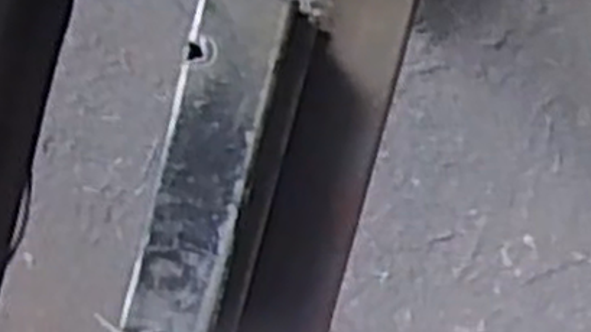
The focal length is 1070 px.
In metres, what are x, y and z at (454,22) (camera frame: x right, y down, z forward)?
(0.157, -0.143, 1.056)

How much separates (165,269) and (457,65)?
875 mm

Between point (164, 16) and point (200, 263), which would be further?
point (164, 16)

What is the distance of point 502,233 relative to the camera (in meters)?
1.069

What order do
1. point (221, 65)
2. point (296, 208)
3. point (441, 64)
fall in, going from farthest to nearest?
point (441, 64), point (296, 208), point (221, 65)

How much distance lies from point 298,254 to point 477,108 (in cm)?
85.4

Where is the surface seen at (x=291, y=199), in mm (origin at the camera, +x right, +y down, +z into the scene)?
(-1, 7, 235)

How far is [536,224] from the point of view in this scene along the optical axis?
106.3 centimetres

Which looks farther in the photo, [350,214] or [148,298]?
[350,214]

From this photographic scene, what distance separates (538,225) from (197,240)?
2.921ft

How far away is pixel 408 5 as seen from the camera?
0.771ft

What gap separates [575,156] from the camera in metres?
1.074

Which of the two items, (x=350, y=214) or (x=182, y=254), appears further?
(x=350, y=214)

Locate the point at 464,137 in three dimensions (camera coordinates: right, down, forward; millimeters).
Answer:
(170, -29, 1068)

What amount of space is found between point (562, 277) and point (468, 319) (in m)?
0.105

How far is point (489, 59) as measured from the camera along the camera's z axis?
1064mm

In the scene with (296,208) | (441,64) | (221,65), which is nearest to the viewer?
(221,65)

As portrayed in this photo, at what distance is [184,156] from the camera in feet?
0.702

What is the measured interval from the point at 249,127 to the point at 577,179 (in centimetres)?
90.7

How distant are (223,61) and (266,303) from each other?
0.056m

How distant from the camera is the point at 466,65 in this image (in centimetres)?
106.4

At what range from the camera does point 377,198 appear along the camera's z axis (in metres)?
1.077

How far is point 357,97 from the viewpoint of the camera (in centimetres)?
23.6
